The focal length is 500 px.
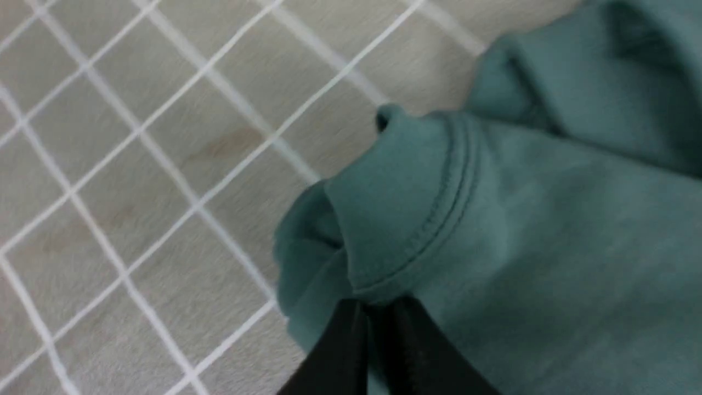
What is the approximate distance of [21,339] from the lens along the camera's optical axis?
23.9cm

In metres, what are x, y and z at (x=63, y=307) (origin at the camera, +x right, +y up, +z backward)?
(-0.143, -0.049, -0.241)

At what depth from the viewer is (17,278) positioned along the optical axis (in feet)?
0.831

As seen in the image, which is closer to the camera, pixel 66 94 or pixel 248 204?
pixel 248 204

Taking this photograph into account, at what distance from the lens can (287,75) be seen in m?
0.269

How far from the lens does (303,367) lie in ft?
0.278

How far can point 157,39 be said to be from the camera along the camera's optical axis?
11.84 inches

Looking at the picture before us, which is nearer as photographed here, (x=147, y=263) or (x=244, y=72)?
(x=147, y=263)

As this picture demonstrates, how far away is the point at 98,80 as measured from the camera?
298mm

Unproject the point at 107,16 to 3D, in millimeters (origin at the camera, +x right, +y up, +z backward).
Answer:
(-162, 121, -318)

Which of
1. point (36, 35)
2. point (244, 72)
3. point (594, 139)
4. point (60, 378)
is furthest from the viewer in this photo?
point (36, 35)

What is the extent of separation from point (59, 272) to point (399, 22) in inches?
8.53

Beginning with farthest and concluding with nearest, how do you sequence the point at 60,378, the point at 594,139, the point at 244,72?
the point at 244,72 → the point at 60,378 → the point at 594,139

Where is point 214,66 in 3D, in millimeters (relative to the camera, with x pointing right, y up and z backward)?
(-84, 80, -283)

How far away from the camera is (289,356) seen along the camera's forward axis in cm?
20.9

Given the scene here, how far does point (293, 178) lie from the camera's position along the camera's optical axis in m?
0.244

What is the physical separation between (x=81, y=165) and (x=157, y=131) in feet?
0.150

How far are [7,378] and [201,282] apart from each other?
0.101 metres

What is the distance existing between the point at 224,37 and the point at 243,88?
0.041 metres

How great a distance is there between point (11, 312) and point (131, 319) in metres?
0.068

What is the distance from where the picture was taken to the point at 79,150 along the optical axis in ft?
0.916

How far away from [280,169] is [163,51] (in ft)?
0.383

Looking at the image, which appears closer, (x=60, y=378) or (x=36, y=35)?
(x=60, y=378)
